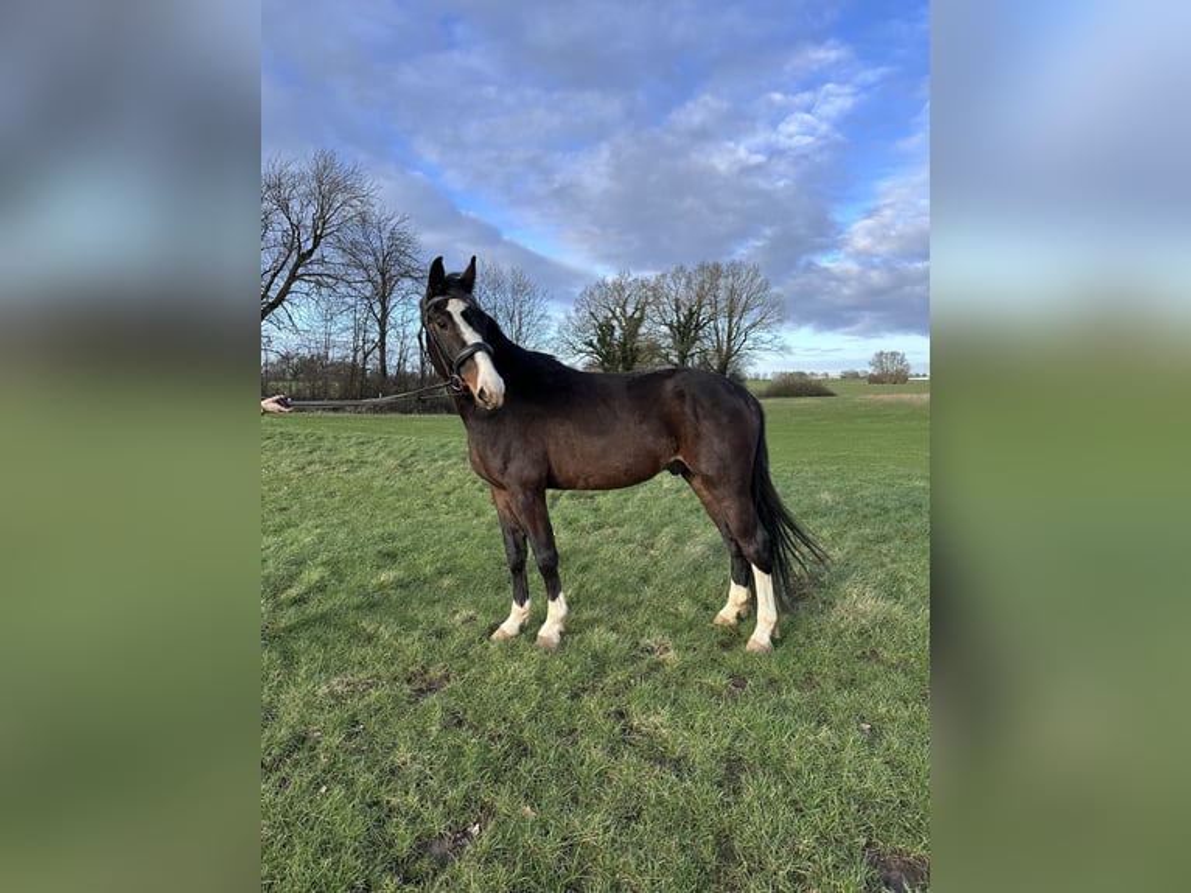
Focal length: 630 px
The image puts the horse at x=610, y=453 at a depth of 3.65 m.
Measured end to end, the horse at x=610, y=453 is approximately 2.62 m.
